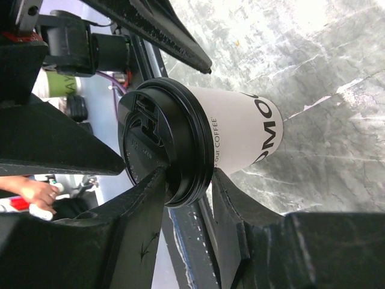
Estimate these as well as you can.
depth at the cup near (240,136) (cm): 16
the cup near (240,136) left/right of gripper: right
